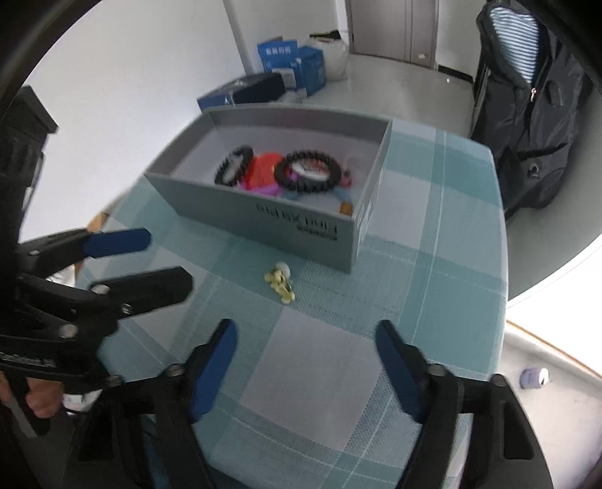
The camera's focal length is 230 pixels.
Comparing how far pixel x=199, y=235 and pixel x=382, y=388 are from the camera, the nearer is pixel x=382, y=388.
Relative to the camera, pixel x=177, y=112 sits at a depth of 0.754 meters.
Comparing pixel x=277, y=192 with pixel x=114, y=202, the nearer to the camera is pixel x=277, y=192.
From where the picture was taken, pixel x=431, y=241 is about 0.155 meters away.
